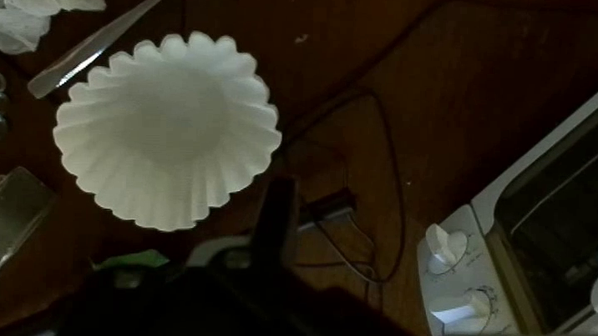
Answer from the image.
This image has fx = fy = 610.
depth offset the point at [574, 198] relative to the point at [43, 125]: -7.1 cm
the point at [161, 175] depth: 50.8 cm
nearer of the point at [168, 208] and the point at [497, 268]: the point at [497, 268]
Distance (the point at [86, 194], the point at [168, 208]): 8.9 cm
